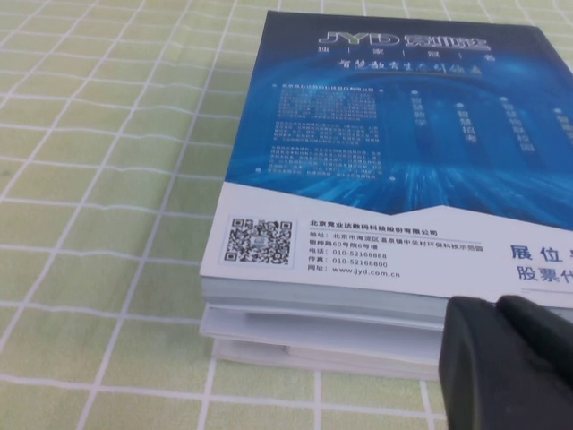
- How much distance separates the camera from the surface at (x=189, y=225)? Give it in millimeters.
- 317 millimeters.
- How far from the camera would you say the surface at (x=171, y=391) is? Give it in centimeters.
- 23.7 centimeters.
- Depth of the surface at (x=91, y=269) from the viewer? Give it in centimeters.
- 28.8 centimeters.
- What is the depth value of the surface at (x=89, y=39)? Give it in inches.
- 19.6 inches.
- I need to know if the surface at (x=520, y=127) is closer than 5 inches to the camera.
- No.
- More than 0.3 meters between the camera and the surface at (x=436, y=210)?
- No.
